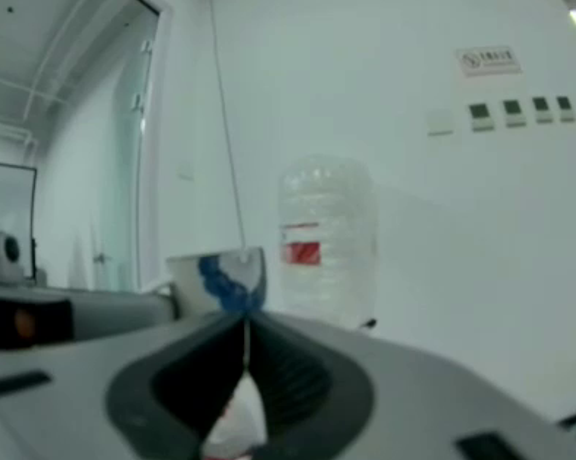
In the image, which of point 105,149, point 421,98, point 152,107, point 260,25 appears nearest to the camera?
point 421,98

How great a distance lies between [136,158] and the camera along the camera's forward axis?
2.255 ft

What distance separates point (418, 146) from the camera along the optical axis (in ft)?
2.09

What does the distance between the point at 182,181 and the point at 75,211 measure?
1.56 meters

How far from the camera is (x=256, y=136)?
2.676 ft

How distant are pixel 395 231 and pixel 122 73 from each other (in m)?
2.11

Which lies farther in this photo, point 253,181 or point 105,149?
point 105,149

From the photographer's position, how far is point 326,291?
1.643ft

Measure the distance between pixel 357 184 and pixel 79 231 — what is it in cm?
210.6

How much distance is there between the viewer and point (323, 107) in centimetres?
72.7

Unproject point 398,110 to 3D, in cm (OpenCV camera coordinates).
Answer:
(37.6, -37.9, 64.8)

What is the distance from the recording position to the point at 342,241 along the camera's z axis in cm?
49.2

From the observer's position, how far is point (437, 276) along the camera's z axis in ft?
2.06

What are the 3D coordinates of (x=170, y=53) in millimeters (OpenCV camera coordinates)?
(-538, -857, 766)

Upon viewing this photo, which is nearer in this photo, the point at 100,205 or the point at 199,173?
the point at 199,173

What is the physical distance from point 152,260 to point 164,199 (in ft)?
0.80

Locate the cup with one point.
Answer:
(218, 279)

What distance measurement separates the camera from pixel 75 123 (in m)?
1.58
